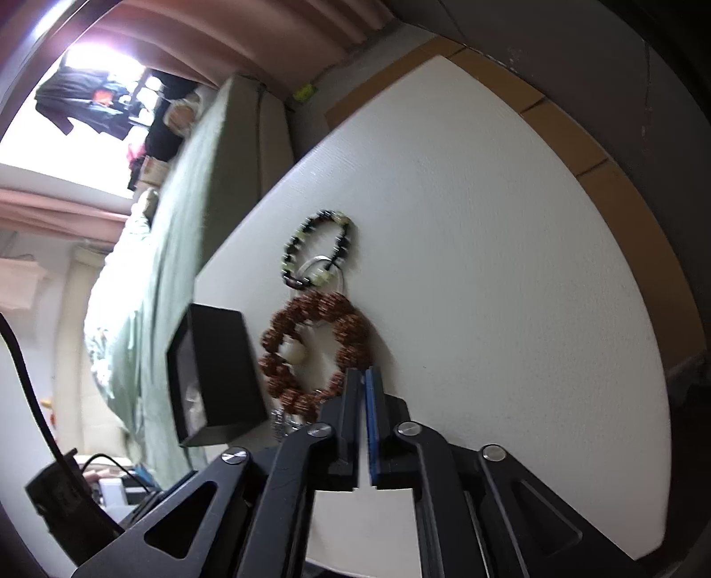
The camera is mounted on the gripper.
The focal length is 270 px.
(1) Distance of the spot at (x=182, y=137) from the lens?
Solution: 114.4 centimetres
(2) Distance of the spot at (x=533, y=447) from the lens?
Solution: 8.7 centimetres
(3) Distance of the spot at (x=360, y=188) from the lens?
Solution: 17.5 centimetres
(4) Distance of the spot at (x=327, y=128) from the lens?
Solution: 96.0 centimetres
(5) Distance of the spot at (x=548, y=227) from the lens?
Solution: 9.5 centimetres
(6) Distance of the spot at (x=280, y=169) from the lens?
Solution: 77.3 centimetres
